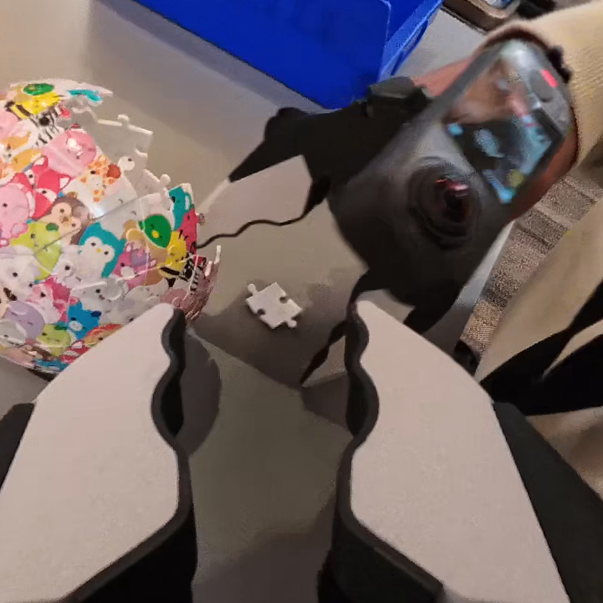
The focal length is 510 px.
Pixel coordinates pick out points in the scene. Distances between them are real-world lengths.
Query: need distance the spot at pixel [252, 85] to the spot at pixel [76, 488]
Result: 44.8 cm or so.
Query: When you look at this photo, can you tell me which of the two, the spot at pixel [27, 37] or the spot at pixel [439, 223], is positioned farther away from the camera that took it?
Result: Probably the spot at pixel [27, 37].
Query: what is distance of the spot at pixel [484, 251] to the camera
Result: Depth: 15.0 cm.
